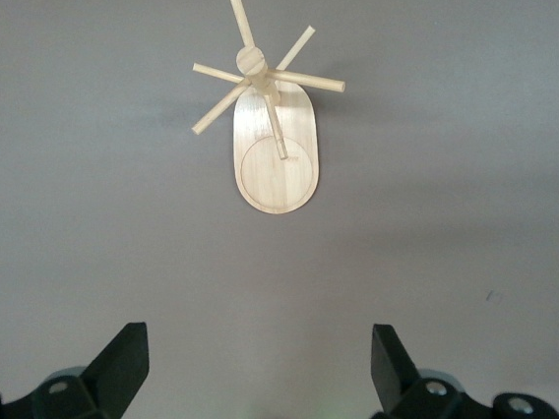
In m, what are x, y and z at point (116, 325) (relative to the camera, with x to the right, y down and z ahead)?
(-0.298, 0.211, 0.701)

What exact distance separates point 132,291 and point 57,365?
216mm

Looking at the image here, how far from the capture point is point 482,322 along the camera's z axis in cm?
66.4

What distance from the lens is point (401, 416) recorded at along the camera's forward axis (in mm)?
89

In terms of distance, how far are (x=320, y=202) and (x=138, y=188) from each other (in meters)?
0.31

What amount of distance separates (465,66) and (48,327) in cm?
85.3

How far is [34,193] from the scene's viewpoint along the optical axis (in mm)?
662

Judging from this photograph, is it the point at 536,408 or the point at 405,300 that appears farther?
the point at 405,300

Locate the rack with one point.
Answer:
(273, 140)

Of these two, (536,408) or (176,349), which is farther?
(176,349)

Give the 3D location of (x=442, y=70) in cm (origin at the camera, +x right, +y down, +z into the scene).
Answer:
(25.8, -22.0, 59.3)

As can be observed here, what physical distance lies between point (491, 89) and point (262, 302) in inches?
20.40

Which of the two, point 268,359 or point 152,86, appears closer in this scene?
point 152,86

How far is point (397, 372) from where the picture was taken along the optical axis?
11.8 cm

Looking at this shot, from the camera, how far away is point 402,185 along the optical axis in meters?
0.63

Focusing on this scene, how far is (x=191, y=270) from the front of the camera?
0.67 meters

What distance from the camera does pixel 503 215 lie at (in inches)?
24.76

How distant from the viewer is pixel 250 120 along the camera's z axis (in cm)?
61.2
